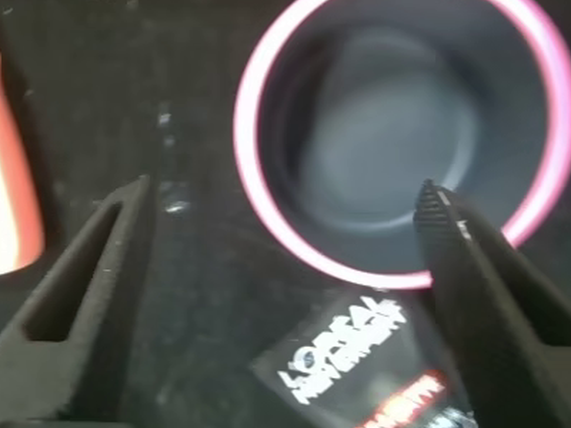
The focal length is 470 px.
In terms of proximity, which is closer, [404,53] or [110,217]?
[110,217]

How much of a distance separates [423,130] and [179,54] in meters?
0.098

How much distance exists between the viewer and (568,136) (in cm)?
12.7

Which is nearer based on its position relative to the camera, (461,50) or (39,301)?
(39,301)

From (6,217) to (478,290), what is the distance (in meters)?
0.161

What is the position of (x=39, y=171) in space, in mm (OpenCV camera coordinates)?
(-104, -18, 188)

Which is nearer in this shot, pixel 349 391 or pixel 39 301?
pixel 39 301

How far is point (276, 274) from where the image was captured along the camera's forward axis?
192mm

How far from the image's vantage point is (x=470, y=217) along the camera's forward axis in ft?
0.360

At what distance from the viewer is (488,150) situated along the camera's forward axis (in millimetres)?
170

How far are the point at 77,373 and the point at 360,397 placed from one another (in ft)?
0.430

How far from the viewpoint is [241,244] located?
0.623 feet

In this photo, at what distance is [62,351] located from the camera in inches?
3.02

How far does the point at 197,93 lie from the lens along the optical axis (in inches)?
7.11

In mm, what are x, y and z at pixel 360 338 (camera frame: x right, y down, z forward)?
(29, 49, 184)

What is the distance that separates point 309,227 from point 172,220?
0.056 meters

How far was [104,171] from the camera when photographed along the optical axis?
0.187 metres
